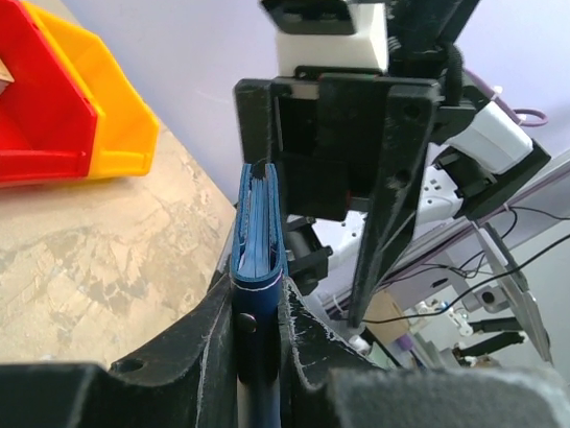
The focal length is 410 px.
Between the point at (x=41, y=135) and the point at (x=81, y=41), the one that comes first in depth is the point at (x=41, y=135).
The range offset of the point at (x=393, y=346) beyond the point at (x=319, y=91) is 96.3 cm.
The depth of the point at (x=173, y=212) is 58.4 cm.
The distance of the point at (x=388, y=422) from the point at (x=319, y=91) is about 19.9 cm.
